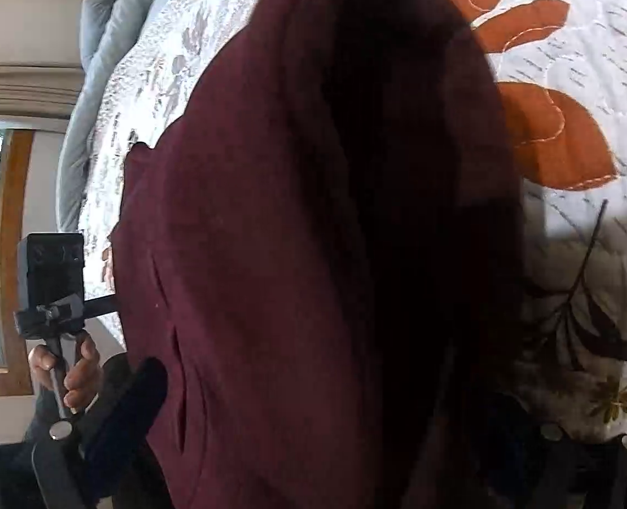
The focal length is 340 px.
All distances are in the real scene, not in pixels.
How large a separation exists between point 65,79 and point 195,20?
1474mm

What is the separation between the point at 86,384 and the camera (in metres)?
0.296

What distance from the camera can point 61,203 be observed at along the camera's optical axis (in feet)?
2.786

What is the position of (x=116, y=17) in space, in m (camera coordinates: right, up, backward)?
(-0.542, 0.674, -0.650)

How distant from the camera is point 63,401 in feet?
0.906

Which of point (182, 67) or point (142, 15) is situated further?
point (142, 15)

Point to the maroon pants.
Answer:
(332, 265)

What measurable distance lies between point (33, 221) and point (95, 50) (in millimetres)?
888

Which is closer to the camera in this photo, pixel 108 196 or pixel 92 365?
pixel 92 365

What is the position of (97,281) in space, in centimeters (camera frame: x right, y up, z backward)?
(-47.4, -5.4, -63.4)

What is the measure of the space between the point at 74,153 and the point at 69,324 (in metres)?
0.782

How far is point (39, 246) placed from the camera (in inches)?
10.84

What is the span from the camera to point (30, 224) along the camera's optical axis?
120.7 cm

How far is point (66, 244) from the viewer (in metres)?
0.314

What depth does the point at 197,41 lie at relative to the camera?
0.302m

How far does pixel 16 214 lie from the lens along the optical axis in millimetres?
1145

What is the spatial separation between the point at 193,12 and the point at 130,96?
31.6 centimetres

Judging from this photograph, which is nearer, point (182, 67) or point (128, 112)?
point (182, 67)
